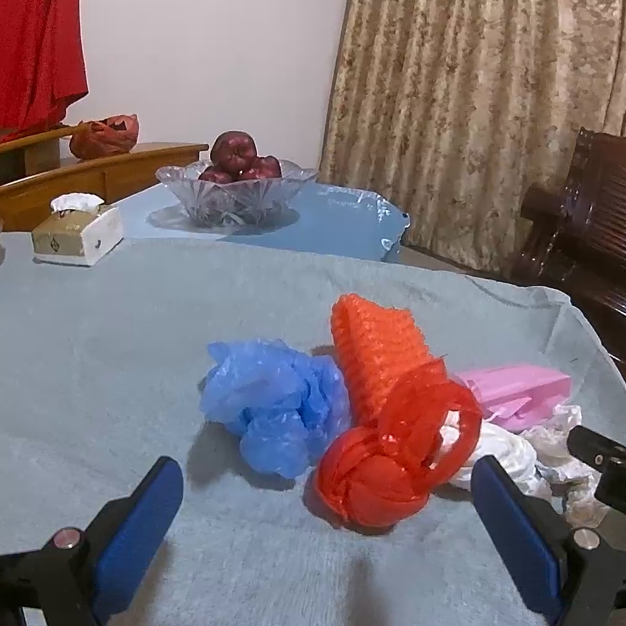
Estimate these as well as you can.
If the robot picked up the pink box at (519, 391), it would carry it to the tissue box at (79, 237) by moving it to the left in the frame.
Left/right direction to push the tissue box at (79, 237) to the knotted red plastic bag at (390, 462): right.
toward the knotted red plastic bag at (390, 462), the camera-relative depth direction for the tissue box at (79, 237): closer
